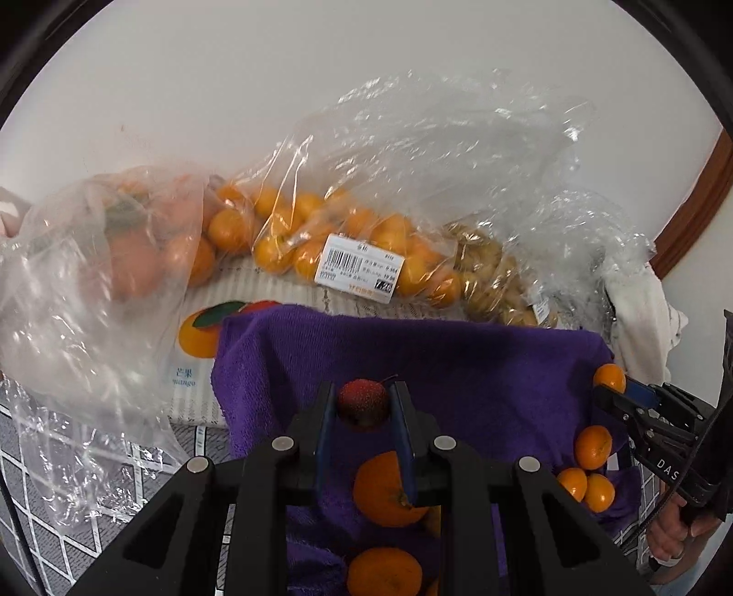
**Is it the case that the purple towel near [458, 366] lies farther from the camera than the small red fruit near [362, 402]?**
yes

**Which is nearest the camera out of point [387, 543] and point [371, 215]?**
point [387, 543]

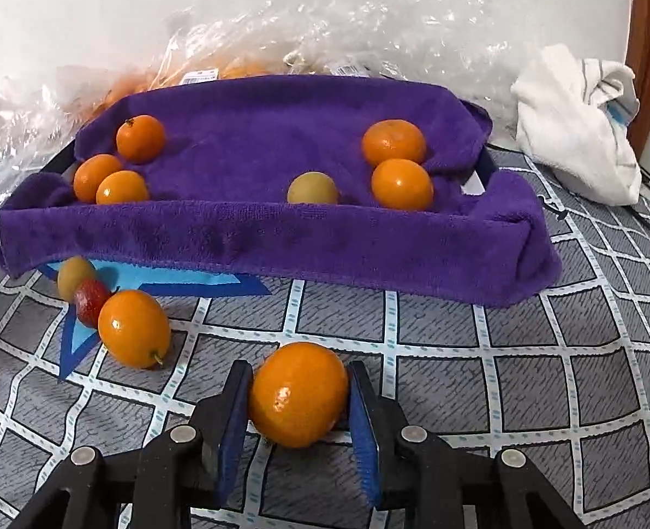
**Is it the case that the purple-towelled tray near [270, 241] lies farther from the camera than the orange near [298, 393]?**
yes

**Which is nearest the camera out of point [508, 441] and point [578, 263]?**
point [508, 441]

